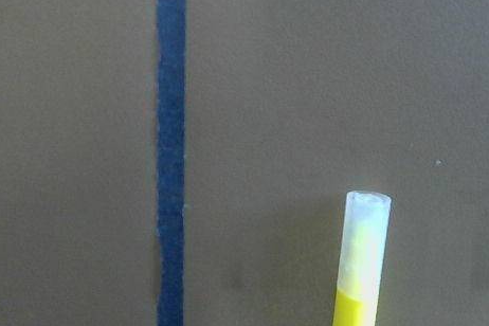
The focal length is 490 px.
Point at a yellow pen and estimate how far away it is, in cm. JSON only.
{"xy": [367, 207], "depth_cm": 17.3}
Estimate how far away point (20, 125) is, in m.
0.174
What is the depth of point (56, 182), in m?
0.178
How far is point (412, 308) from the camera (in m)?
0.189
